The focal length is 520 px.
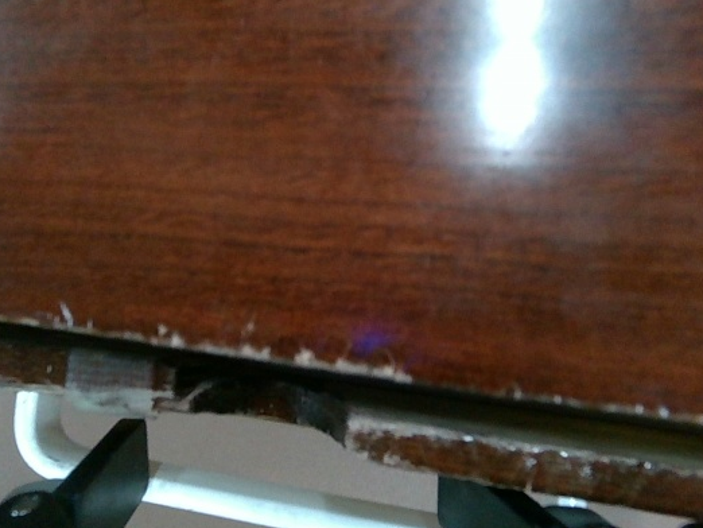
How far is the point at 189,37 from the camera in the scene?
100 millimetres

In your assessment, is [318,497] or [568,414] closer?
[568,414]

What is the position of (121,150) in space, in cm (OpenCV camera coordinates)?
(-4.5, -2.2, 10.0)

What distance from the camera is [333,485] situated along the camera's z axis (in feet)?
0.980

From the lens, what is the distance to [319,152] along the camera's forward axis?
0.314 ft

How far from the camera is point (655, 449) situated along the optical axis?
9.3cm

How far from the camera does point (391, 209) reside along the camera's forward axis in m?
0.094

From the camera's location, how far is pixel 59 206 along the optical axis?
3.96 inches

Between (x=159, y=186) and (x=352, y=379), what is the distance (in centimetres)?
5.4

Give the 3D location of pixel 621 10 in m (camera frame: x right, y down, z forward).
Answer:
(0.048, -0.045, 0.092)

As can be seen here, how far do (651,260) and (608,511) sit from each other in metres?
0.241

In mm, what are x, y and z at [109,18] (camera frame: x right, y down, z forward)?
(-49, -50, 103)

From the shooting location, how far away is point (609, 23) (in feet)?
0.302

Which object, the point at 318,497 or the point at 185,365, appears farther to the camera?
the point at 318,497

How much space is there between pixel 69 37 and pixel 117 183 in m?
0.033

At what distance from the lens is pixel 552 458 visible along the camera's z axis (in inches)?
3.62

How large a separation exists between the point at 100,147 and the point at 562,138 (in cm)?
8.7

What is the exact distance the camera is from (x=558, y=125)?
3.61 inches

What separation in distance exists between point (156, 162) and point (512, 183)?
2.61 inches

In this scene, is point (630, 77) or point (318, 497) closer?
point (630, 77)
